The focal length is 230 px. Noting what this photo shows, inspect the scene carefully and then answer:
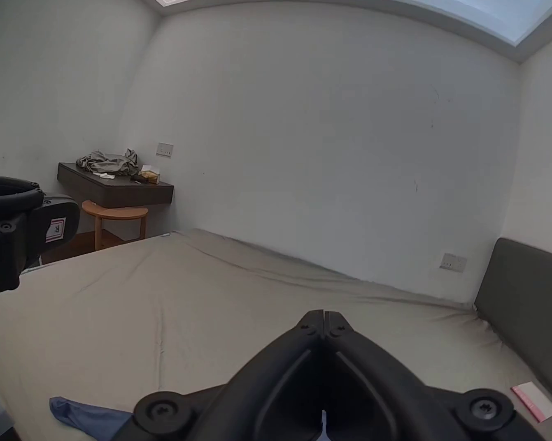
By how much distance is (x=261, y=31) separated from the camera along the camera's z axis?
1378 millimetres

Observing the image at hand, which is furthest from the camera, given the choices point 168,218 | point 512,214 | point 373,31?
point 168,218

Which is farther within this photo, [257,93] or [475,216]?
[257,93]

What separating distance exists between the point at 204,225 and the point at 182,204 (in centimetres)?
24.2

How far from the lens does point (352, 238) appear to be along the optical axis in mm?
1334

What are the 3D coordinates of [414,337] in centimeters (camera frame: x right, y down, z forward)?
(54.2, 48.9, 76.2)

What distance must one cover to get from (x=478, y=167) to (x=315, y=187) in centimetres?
105.3

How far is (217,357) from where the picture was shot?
1.841ft

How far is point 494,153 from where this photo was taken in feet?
3.215

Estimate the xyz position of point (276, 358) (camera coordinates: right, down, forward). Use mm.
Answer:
(-2, 49, 75)

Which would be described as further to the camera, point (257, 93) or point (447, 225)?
point (257, 93)

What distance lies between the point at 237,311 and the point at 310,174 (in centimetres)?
89.9

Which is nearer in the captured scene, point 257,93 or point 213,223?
point 257,93

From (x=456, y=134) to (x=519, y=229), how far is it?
707 millimetres

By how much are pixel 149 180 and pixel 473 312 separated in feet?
7.640

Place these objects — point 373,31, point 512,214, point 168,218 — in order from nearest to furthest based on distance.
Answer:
point 512,214 < point 373,31 < point 168,218

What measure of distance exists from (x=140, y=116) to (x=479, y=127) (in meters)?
2.645

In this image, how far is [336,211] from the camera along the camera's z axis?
1348 millimetres

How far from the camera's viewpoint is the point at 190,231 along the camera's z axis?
1.541 m

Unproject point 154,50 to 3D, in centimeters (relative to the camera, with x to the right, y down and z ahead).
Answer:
(-125.5, -158.1, 170.1)

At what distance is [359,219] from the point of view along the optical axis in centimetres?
130.9

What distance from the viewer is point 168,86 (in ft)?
5.460

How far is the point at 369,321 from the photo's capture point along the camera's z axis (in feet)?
2.847
